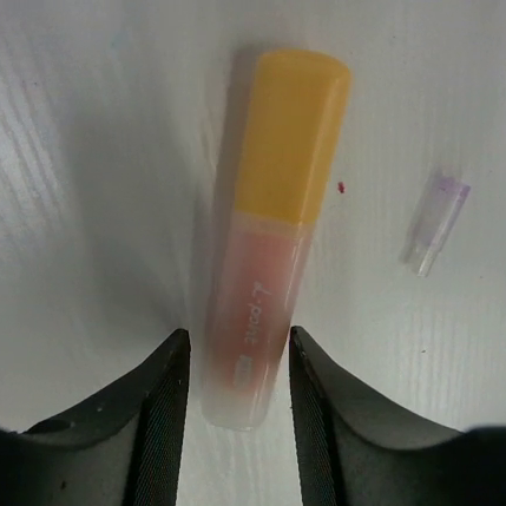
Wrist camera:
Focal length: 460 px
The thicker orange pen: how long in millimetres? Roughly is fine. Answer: 111 millimetres
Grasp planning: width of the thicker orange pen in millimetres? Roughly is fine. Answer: 23 millimetres
